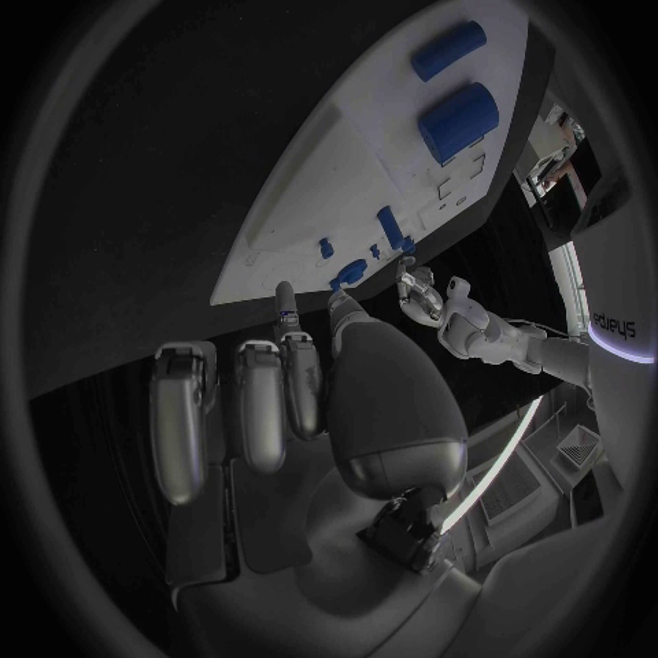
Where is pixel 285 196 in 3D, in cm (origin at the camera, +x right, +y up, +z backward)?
(-2.6, 7.1, -11.0)

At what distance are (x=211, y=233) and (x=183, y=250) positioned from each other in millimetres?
28

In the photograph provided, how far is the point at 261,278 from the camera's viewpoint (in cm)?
22.1

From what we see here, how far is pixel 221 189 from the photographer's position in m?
0.10

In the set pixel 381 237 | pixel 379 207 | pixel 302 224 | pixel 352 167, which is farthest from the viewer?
pixel 381 237

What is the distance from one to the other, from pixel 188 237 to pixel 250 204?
5.5 cm

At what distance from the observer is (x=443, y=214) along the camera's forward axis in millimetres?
273

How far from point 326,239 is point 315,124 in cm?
10.4

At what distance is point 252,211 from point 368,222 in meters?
0.12

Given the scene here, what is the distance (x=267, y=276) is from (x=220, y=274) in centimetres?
6.2

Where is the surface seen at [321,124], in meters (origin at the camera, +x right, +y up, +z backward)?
(-0.002, 0.096, -0.082)

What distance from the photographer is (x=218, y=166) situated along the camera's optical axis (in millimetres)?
86

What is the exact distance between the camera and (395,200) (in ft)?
0.56

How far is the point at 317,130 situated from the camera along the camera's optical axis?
0.08m

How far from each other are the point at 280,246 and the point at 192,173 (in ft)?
0.29

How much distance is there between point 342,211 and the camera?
0.503ft

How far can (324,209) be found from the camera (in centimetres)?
14.0

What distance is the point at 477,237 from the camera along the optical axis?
1.11m

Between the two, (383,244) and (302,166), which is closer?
(302,166)

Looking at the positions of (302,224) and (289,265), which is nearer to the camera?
(302,224)

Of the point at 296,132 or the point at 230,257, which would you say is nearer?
the point at 296,132

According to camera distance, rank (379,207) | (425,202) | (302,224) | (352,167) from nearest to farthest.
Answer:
(352,167) → (302,224) → (379,207) → (425,202)

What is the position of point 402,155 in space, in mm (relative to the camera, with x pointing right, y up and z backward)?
(71, 127, -131)
